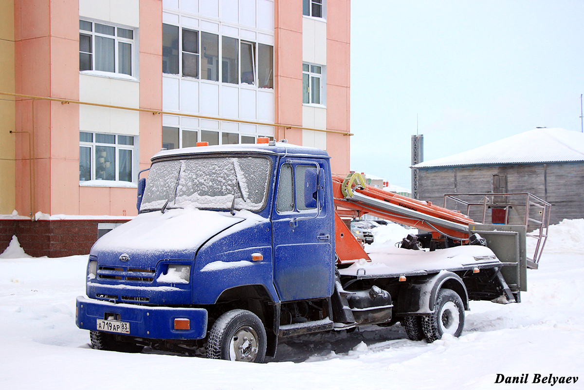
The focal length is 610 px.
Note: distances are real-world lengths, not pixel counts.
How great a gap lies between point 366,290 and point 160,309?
3.19m

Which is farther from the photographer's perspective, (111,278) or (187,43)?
(187,43)

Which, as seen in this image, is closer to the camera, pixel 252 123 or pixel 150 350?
pixel 150 350

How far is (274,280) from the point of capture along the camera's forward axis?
6.66m

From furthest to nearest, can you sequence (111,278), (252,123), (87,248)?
1. (252,123)
2. (87,248)
3. (111,278)

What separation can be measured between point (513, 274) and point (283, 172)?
5.06 metres

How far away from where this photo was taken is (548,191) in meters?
36.2

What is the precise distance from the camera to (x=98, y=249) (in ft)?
21.8

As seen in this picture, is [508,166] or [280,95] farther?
[508,166]

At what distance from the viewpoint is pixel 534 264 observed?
10.6 m

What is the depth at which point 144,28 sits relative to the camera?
20219mm

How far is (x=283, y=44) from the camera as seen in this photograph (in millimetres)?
23734

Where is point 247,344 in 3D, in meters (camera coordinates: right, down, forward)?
(-0.46, 1.55, 6.31)

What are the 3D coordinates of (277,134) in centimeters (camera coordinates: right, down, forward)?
(-56, -233, 2372)

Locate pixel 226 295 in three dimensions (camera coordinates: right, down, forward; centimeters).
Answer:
(-69, 105, 643)

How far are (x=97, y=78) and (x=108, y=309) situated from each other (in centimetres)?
1458

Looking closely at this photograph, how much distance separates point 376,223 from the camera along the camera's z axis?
181 ft

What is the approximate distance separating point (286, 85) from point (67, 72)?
8.45m

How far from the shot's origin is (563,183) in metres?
35.8

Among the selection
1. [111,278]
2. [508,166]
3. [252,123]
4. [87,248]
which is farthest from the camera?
[508,166]

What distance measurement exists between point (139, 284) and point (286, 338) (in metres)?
3.38

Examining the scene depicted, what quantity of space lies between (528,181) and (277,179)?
33.5m

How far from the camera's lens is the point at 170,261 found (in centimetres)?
602
